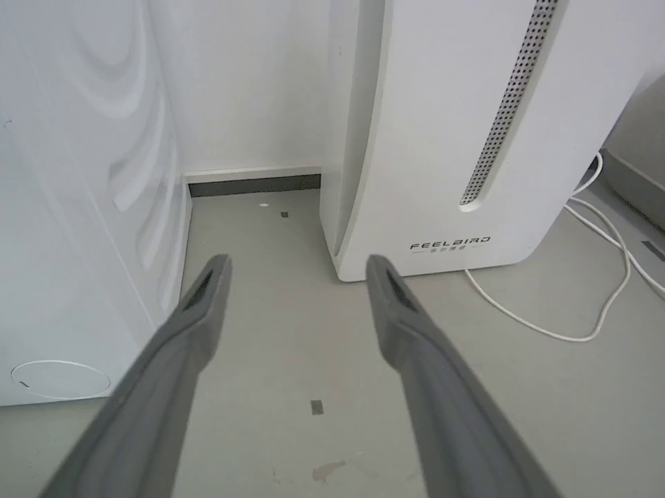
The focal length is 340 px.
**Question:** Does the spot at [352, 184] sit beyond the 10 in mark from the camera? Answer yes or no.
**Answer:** yes

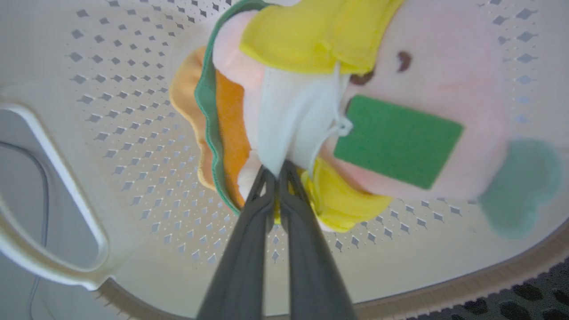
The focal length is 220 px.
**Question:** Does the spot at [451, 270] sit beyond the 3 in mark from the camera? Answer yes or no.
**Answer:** yes

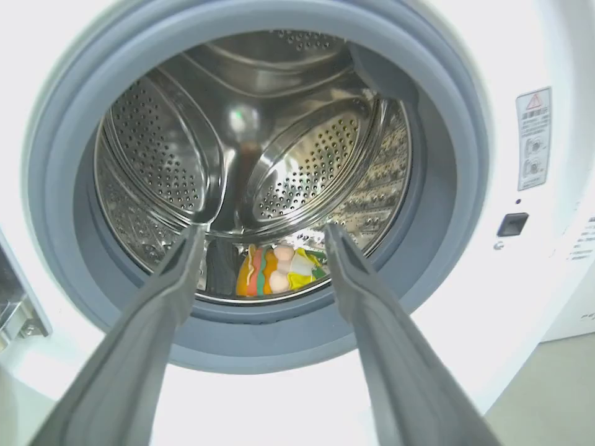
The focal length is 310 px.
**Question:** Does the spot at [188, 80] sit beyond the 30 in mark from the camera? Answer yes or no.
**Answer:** no

